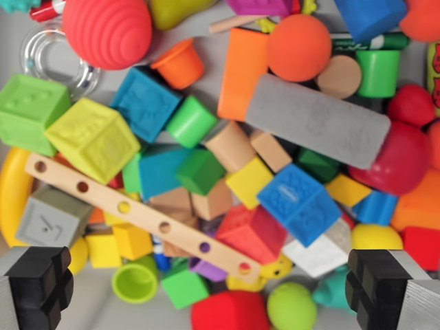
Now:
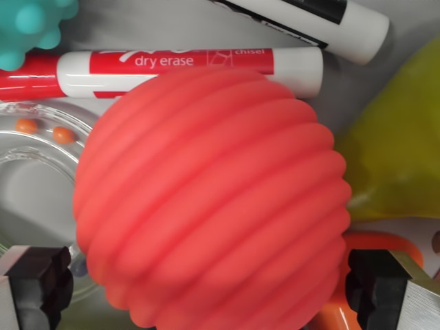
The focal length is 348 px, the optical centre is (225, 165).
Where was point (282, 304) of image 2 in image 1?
[123, 32]
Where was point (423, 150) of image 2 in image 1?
out of view
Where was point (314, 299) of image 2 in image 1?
[134, 32]
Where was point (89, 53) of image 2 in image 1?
out of view
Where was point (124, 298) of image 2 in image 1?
[82, 42]
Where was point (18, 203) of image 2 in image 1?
[55, 64]
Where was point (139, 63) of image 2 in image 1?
out of view
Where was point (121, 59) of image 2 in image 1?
out of view
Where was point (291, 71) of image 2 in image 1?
out of view
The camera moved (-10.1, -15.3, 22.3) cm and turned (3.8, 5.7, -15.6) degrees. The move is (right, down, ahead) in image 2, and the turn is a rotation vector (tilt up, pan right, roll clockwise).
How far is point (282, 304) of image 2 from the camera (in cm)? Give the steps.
Match in image 1: (123, 32)
Lens distortion: small
Without the rotation = (123, 32) rotated by (-3.8, -5.7, 15.6) degrees = (125, 27)
Shift in y = 27 - 304 = -277 px
Pixels from centre = 27 - 165 = -138 px
Depth = (focal length · move down - pixels from centre · move ahead) / shift = (348 · (-15.3) - (-138) · 22.3) / (-277) = (-5324.4 - (-3077.4)) / (-277) = -2247 / (-277) = 8.1 cm
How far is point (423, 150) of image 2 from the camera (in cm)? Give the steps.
Match in image 1: out of view, so can't triangulate
Estimated depth ≈ 10.2 cm
